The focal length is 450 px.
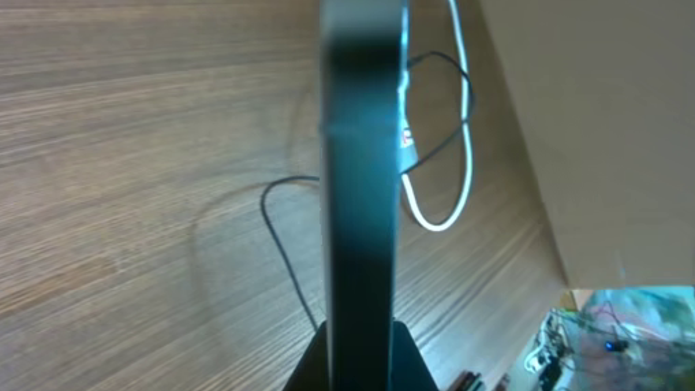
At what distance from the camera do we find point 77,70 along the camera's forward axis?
1.239ft

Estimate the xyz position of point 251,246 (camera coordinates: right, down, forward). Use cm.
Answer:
(-9.7, 5.2, 45.7)

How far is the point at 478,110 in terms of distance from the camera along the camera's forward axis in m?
0.781

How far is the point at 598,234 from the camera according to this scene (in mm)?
828

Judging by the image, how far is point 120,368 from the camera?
0.366 m

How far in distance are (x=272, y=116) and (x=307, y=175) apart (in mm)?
78

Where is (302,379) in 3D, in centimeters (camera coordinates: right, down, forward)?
(-0.7, 2.8, 6.8)

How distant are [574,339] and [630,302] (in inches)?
14.44

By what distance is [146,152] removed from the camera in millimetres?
404

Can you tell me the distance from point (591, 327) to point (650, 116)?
1.945 metres

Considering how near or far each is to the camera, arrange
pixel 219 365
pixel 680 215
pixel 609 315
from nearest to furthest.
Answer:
1. pixel 219 365
2. pixel 680 215
3. pixel 609 315

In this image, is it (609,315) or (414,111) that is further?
(609,315)

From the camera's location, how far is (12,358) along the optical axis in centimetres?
32.3

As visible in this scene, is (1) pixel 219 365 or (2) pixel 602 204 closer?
(1) pixel 219 365

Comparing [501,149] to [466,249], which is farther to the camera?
[501,149]

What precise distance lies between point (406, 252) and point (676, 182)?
489 millimetres

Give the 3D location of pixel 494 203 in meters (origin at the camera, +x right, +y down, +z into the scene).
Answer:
(0.259, 0.013, 0.767)

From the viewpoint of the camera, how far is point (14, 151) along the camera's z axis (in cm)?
34.2

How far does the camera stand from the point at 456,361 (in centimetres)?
63.7

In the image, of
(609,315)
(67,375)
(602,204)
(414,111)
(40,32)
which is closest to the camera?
(67,375)

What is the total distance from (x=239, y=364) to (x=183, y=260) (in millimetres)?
114

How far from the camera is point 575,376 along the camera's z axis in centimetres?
229.0

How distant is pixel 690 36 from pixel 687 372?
1991mm
